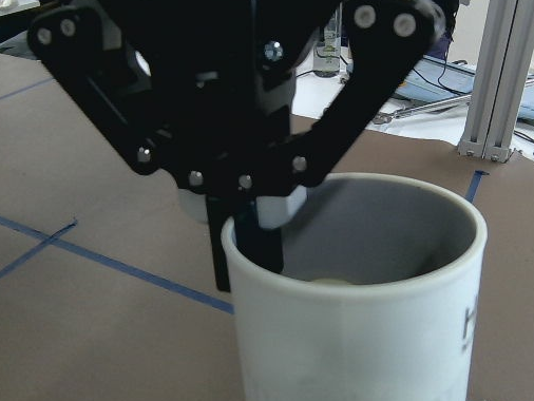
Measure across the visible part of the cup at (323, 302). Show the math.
True size ≈ 8.2 cm
Edges: (233, 302), (477, 302)
Apparent size = 477 - 233 = 244 px
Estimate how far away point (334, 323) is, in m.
0.148
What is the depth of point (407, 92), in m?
1.078
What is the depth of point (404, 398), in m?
0.161
